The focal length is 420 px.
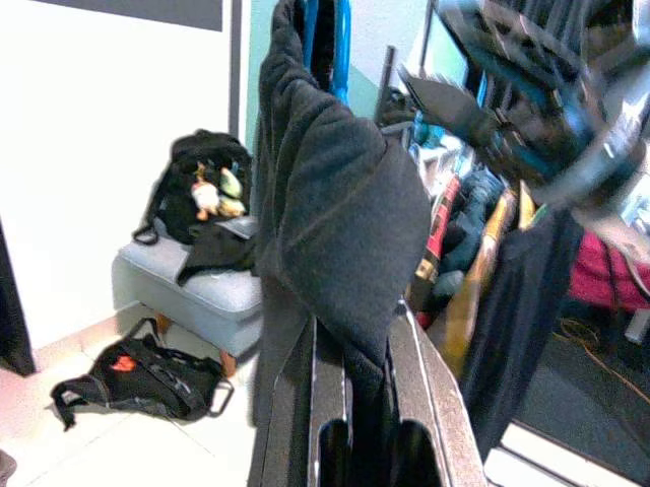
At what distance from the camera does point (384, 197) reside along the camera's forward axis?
0.077 m

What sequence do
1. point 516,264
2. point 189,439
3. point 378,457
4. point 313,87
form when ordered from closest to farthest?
point 378,457
point 313,87
point 516,264
point 189,439

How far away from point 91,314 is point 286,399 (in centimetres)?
135.4

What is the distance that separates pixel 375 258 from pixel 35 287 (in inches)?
49.81

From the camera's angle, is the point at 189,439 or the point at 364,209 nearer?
the point at 364,209

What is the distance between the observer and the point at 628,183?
0.208m

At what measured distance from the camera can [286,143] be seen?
10.4cm

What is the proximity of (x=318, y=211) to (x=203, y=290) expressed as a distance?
3.425ft

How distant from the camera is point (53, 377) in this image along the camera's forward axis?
3.622 ft

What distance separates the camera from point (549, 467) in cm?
109.1

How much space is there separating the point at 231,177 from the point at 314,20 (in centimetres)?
109.6

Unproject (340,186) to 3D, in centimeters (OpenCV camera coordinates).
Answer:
(0.1, -1.1, 8.2)

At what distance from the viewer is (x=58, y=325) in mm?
1131

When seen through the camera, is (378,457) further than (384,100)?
No

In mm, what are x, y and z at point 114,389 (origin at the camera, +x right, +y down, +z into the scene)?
(-559, 377, 1025)

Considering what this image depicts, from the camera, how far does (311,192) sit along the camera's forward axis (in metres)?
0.083

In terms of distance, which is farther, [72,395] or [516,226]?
[72,395]

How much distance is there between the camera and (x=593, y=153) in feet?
0.663

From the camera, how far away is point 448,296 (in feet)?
2.345

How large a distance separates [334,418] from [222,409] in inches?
44.84

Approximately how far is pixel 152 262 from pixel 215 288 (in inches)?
8.54

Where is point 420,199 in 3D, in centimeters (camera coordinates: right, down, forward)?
(1.7, -0.8, 8.1)

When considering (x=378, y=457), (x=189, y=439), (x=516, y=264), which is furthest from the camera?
(x=189, y=439)
